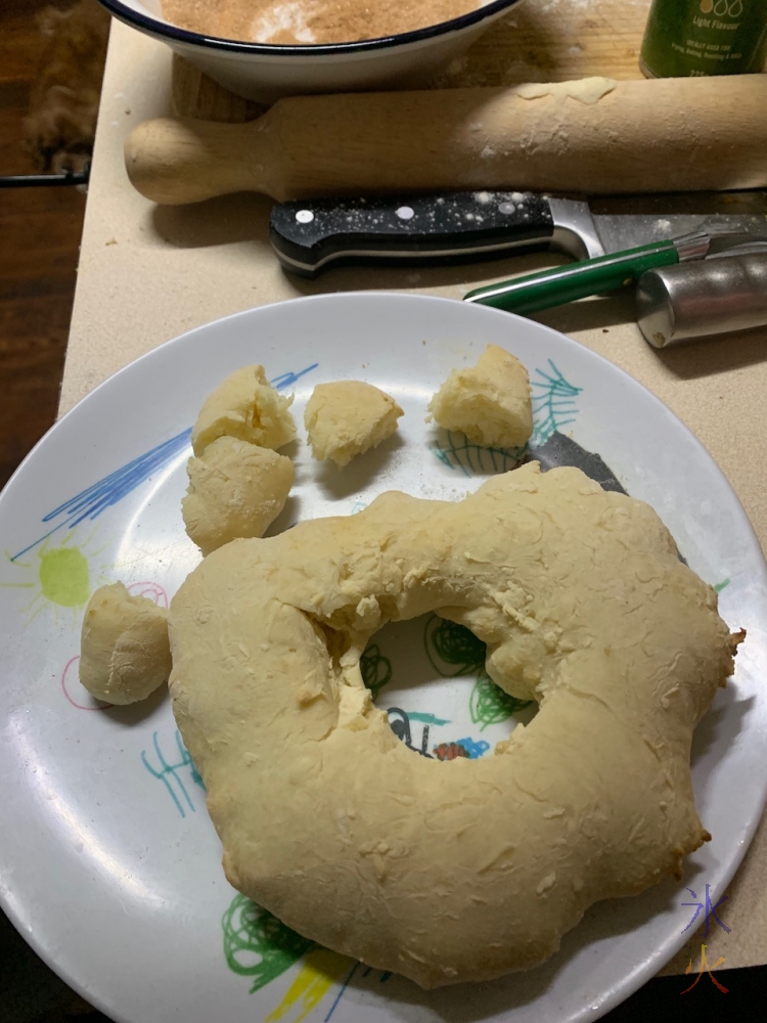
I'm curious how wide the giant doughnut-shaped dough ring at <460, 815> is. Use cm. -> 15.6 centimeters.
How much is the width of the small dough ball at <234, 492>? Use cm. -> 4.0 centimeters.
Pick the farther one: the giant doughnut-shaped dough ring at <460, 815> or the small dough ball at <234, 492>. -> The small dough ball.
